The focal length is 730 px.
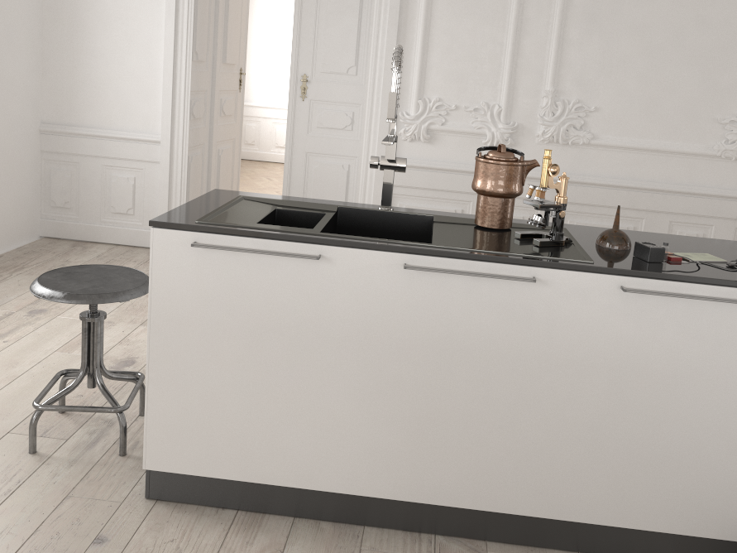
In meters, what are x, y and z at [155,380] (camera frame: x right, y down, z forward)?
(-0.64, 0.31, 2.27)

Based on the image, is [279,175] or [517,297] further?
[279,175]

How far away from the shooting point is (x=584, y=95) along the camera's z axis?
4697mm

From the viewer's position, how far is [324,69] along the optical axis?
17.6 ft

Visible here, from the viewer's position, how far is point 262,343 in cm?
220

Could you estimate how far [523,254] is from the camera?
2.09 m

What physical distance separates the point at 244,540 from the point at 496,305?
100 cm

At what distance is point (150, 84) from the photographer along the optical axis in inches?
195

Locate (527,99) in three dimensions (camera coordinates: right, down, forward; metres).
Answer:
(1.06, -1.17, 4.74)

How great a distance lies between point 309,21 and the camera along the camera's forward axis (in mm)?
5286

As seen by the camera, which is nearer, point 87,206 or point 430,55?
point 430,55

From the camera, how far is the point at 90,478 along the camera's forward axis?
2.46 meters

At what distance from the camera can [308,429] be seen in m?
2.26

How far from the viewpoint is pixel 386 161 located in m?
2.56

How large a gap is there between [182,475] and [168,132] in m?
3.20

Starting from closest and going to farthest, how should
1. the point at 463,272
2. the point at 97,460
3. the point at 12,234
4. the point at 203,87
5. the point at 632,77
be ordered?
the point at 463,272, the point at 97,460, the point at 632,77, the point at 12,234, the point at 203,87

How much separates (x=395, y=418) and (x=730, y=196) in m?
3.54

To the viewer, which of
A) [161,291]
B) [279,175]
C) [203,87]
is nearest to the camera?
[161,291]

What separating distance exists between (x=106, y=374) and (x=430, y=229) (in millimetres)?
1280

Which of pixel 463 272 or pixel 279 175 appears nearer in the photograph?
pixel 463 272

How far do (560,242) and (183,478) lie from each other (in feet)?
4.51

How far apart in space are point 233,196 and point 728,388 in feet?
5.59

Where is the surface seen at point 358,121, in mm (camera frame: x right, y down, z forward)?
(-76, -1172, 5449)
